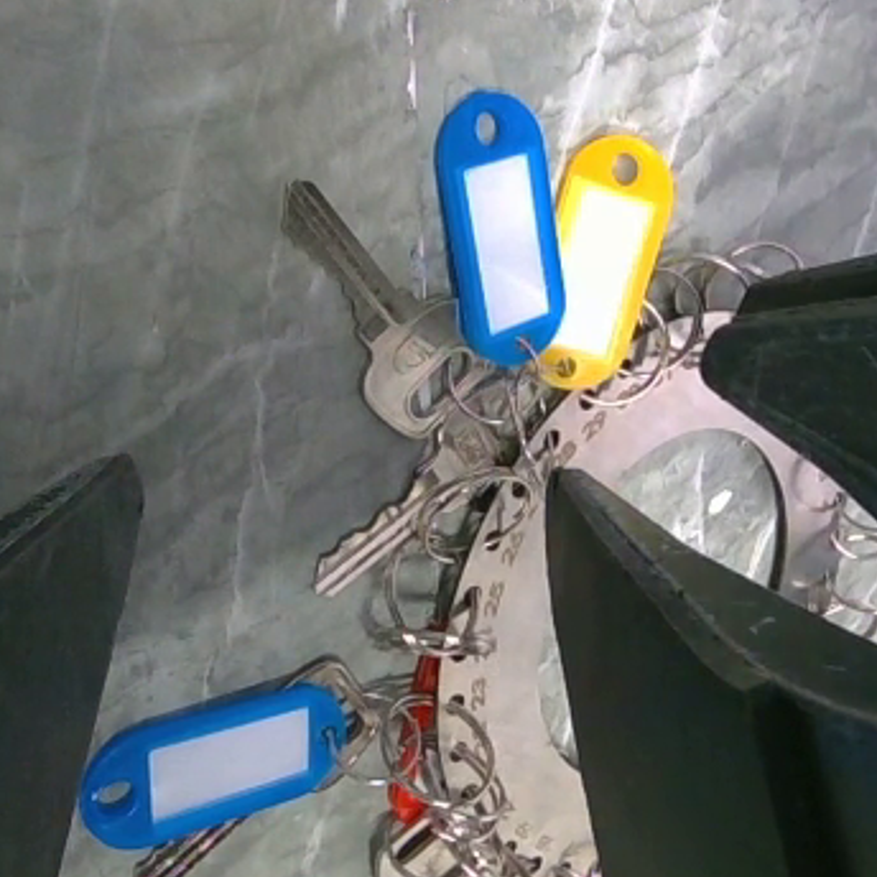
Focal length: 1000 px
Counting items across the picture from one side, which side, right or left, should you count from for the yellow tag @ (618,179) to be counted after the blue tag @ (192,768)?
Left.

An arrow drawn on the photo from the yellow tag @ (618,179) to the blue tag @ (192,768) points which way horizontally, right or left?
Left.

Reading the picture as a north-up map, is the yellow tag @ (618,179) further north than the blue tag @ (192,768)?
Yes.

